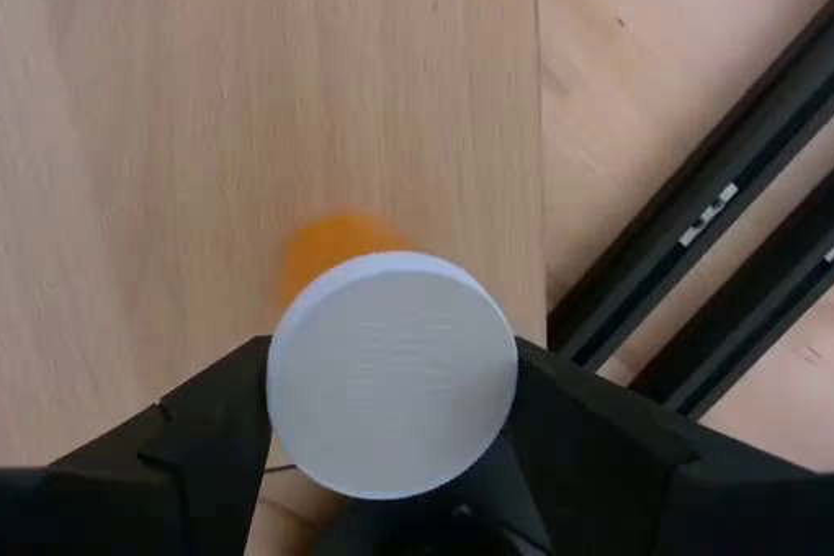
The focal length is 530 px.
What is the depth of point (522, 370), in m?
0.093
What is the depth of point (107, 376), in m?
0.153
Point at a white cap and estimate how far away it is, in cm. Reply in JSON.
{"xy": [391, 365], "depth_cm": 9.3}
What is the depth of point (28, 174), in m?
0.136
